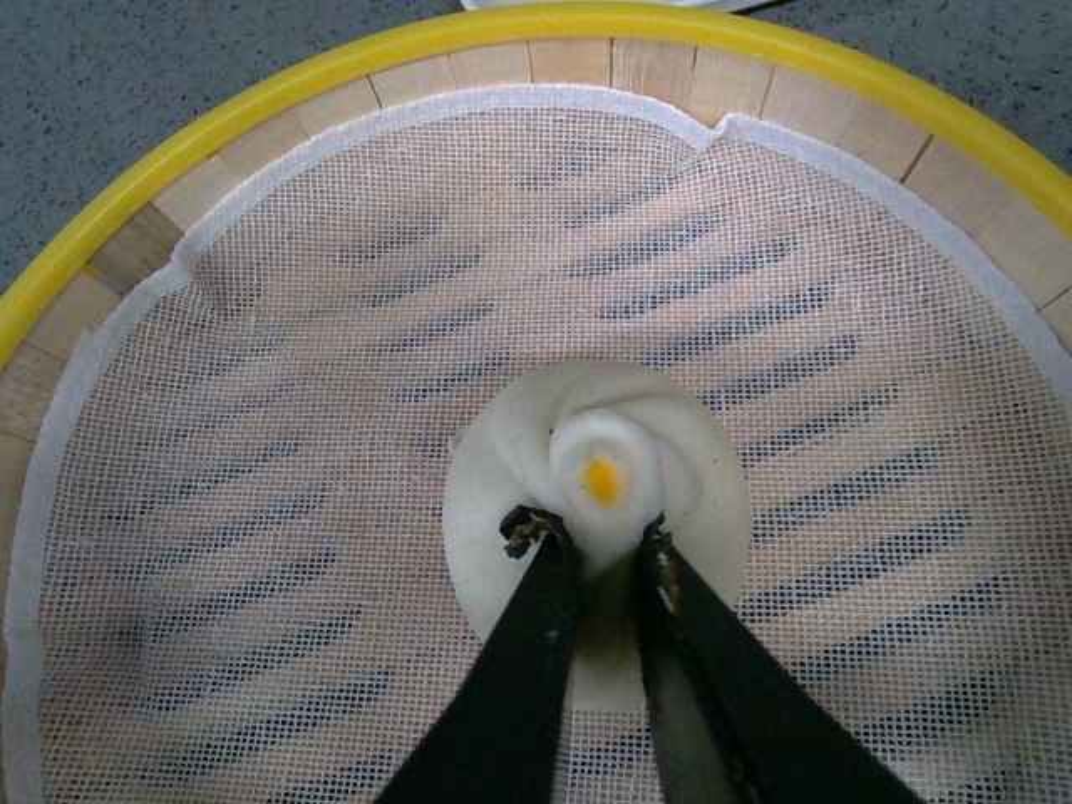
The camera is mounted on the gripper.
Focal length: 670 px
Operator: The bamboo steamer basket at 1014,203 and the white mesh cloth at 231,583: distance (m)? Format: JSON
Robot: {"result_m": 0.165}
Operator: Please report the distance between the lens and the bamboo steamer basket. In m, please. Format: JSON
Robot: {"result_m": 0.116}
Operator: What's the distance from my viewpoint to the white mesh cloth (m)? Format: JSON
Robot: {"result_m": 0.138}
